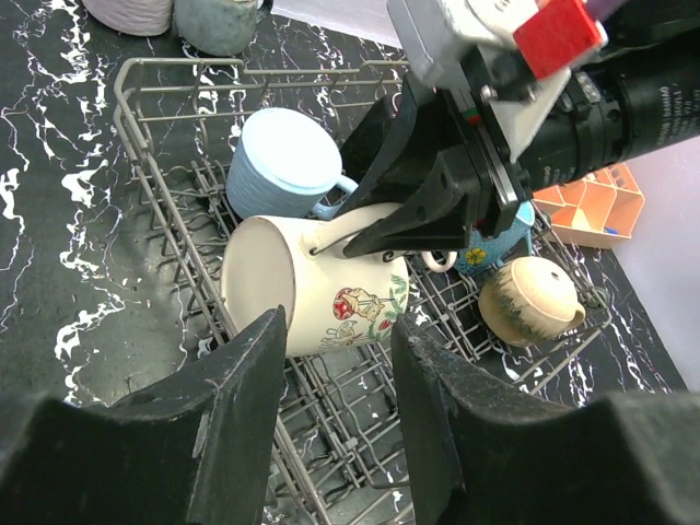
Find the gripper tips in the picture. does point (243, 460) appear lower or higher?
Lower

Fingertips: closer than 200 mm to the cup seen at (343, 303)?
Yes

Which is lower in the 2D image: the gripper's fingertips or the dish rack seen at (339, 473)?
The dish rack seen at (339, 473)

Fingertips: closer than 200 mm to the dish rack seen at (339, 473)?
No

